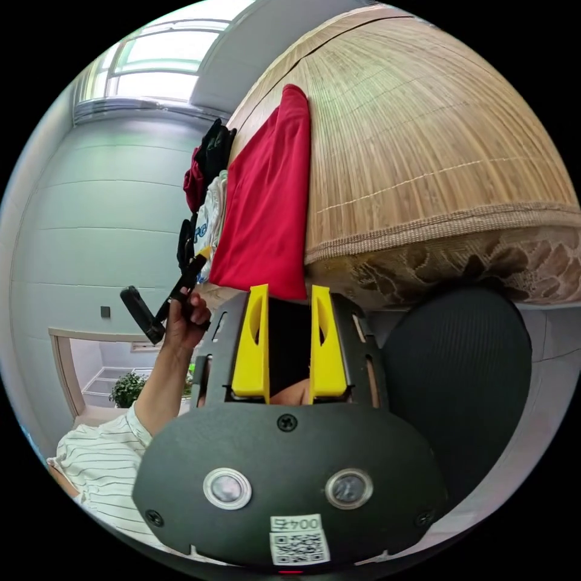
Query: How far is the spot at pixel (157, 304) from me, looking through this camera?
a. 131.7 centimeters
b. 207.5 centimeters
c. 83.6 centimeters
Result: a.
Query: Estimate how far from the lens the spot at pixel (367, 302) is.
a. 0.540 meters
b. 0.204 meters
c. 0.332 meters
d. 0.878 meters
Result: b.
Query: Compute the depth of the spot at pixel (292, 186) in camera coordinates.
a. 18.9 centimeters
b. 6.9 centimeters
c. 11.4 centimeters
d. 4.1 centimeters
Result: a.
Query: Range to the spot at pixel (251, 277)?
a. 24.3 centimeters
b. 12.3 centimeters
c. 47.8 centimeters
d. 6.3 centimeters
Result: a.
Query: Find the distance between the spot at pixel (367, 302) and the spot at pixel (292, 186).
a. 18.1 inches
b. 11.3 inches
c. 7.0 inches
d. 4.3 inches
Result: c.
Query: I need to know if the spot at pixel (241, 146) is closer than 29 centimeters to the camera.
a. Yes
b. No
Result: b.
